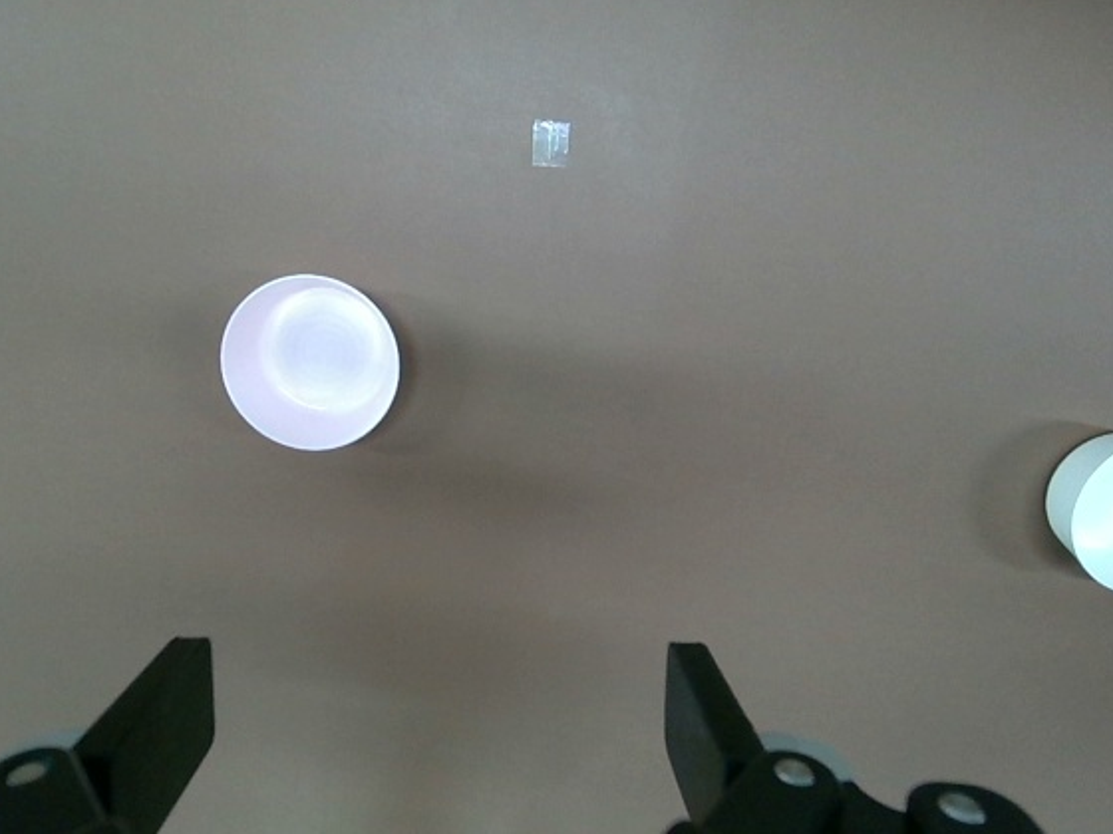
* **the pink bowl at pixel (311, 364) width (inches):** 4.9
* **real distance the white bowl at pixel (1092, 513) to the pink bowl at pixel (311, 364) (inches):** 22.4
